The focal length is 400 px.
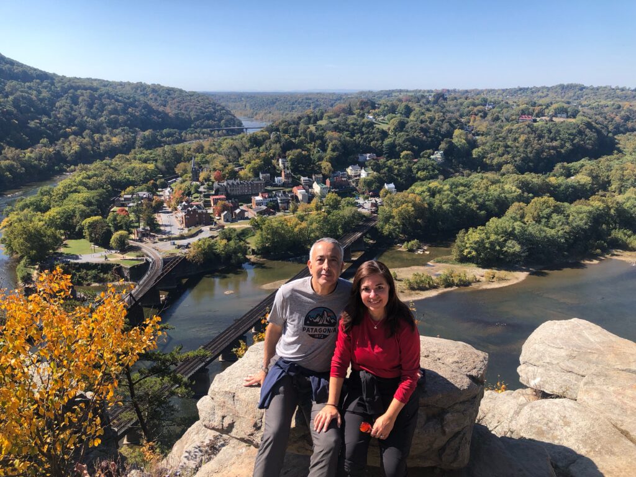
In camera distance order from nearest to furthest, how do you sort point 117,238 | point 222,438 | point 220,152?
1. point 222,438
2. point 117,238
3. point 220,152

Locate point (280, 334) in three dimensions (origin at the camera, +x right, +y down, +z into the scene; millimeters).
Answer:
(-429, 1096, 4531)

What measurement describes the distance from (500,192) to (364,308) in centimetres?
4688

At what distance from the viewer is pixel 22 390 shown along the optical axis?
13.4 feet

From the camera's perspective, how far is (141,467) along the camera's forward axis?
558cm

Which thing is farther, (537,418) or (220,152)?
(220,152)

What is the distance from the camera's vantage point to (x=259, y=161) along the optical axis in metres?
56.6

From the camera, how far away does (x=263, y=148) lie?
64438 mm

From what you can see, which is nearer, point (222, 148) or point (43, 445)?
point (43, 445)

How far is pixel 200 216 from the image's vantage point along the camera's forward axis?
4047 cm

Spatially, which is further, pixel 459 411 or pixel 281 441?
pixel 459 411

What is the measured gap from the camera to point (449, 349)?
548 cm

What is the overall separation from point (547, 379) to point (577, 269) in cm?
2716

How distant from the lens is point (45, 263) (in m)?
30.9

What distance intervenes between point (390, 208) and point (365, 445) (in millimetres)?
38291

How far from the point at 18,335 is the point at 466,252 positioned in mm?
32896

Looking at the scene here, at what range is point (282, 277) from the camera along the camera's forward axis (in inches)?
1245

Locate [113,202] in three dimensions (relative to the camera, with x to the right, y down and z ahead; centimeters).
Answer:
(-2509, -445, 4862)

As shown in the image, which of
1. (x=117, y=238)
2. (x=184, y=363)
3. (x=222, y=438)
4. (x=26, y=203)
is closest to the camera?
(x=222, y=438)

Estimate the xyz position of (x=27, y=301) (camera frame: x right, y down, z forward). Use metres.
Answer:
(-3.69, 0.80, 5.04)

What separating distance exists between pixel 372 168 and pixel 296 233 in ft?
89.6

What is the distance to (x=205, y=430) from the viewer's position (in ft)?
21.5

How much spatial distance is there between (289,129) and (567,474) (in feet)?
235
